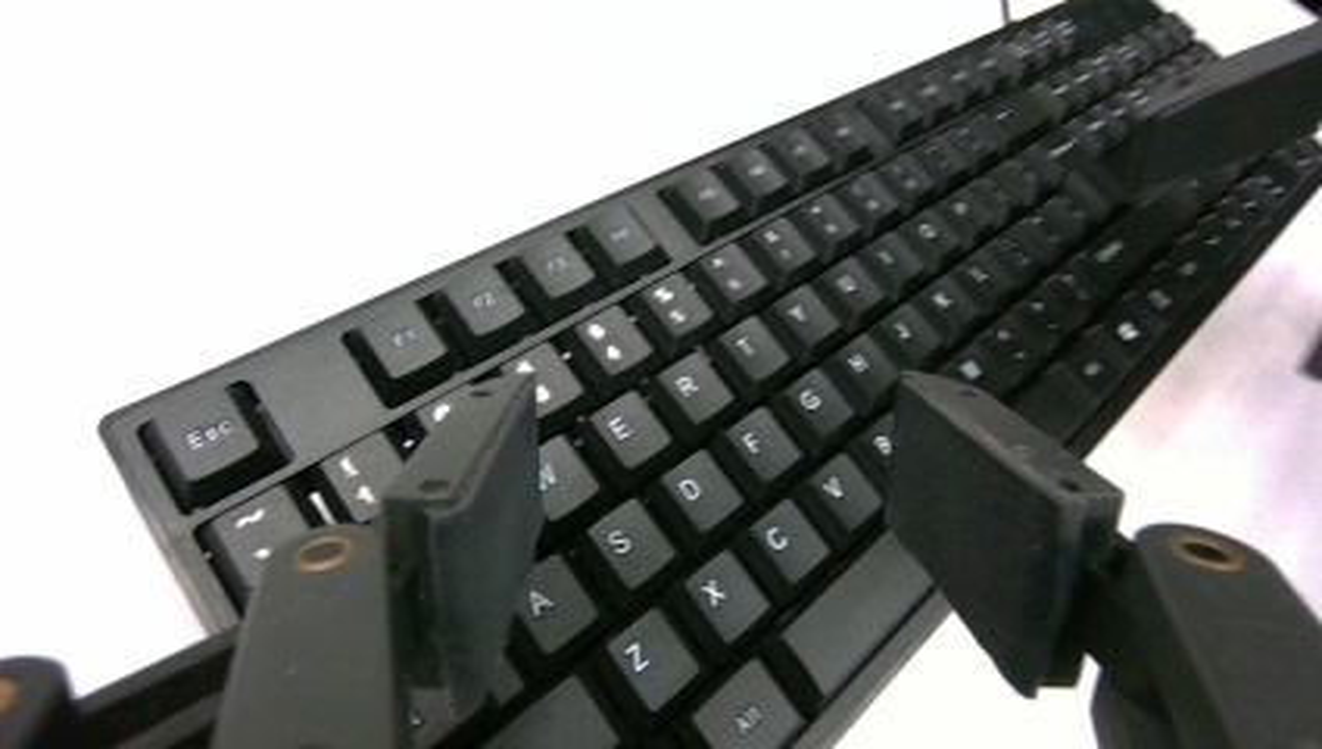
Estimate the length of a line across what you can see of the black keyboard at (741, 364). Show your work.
Physical size ~ 13.1 cm
Edge pixels: (660, 177), (879, 684)
Size in the image = sqrt((879 - 660)**2 + (684 - 177)**2) = 552 px
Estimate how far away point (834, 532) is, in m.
0.147
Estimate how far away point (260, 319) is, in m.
0.154
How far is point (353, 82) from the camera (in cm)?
19.3
